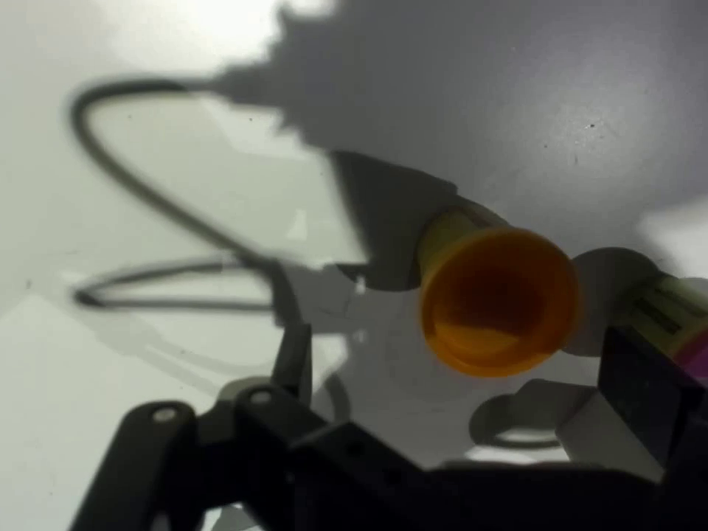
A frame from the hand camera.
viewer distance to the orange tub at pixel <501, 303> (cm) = 17.4
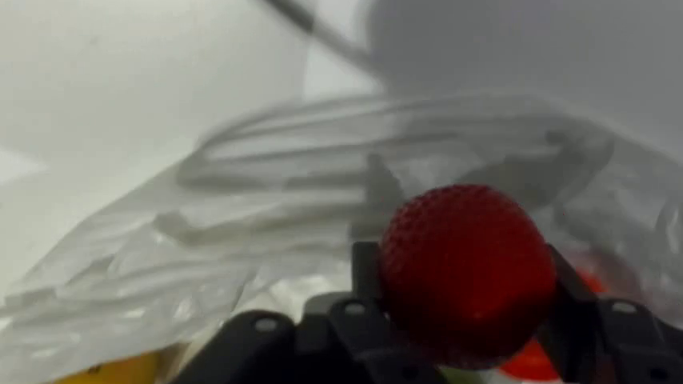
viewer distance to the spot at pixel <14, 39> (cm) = 22.3
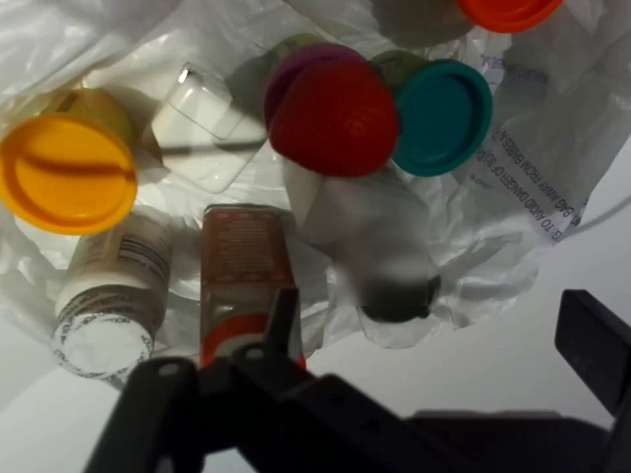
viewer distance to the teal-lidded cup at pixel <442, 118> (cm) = 20.4
